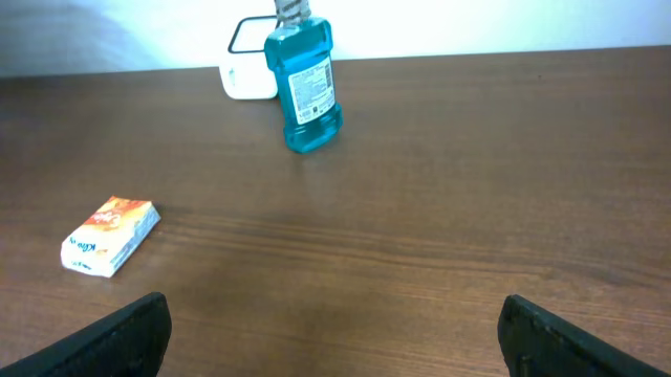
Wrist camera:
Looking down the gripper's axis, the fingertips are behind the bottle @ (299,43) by 28.7 cm.
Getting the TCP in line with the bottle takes 3.4 cm left and 6.2 cm up.
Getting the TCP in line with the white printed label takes 2.5 cm left and 2.2 cm up.
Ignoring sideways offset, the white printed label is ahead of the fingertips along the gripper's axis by 30.2 cm.
